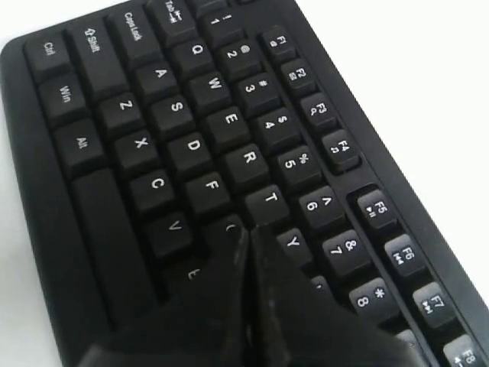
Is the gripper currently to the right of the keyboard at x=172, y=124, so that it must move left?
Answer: Yes
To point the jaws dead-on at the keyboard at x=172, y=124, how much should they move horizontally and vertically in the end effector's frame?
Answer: 3.1 centimeters left, then 3.6 centimeters up
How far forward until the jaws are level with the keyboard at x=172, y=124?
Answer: 5.2 centimeters
